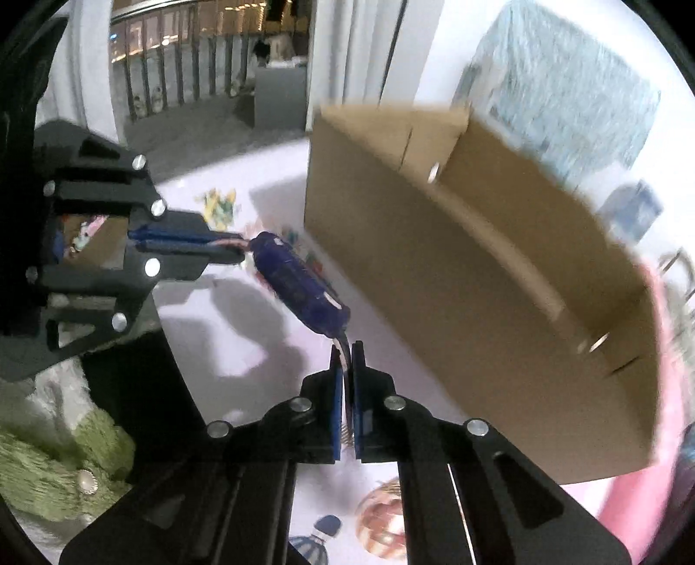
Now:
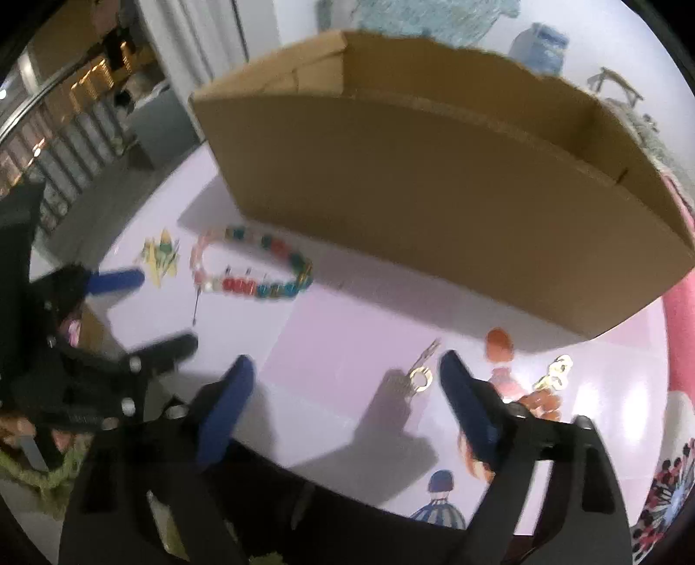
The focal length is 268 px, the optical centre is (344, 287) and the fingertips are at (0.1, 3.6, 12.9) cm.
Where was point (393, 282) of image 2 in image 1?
[383, 348]
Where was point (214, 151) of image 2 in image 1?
[311, 155]
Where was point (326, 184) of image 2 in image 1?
[379, 248]
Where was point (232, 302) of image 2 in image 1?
[256, 289]
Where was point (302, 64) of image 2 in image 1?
[420, 131]
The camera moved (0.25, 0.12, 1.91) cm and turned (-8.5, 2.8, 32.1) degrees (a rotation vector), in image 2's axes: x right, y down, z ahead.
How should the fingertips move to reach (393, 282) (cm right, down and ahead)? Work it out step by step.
Match in image 1: (383, 348)
Lens distortion: small
With the camera's turn undone = (383, 348) rotated by (8.5, -2.8, -32.1) degrees = (385, 283)
Shift in x = 385 - 393 = -8 px, too small to triangulate
Depth ≈ 16.7 cm
Right of the camera = (x - centre x) * depth / focal length = (393 - 344) * 16.7 / 268 = 3.1 cm
Down from the camera = (y - centre y) * depth / focal length = (282 - 287) * 16.7 / 268 = -0.3 cm
Offset = (right, down, depth) - fingertips = (3.1, -0.3, 16.7) - (0.1, 3.6, 12.9) = (3.0, -3.9, 3.8) cm
If I closed now, would that point be between the fingertips? no
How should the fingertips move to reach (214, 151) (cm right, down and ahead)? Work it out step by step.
Match in image 1: (311, 155)
Lens distortion: too large to triangulate
Depth ≈ 15.4 cm
Right of the camera ≈ -9.1 cm
Down from the camera ≈ -9.6 cm
Offset = (right, down, depth) - fingertips = (-9.1, -9.6, 15.4) - (0.1, 3.6, 12.9) = (-9.2, -13.2, 2.5) cm
If I closed now, would that point be between the fingertips? no
